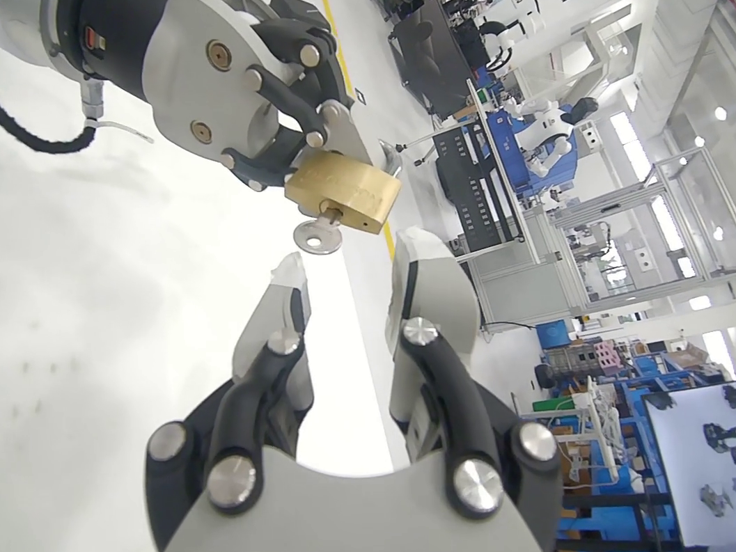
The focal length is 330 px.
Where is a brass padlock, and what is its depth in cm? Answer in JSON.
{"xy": [345, 193], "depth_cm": 15.1}
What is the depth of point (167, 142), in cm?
36.0
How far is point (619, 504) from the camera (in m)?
1.470
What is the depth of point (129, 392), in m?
0.263
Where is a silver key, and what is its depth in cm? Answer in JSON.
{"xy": [315, 237], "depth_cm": 15.7}
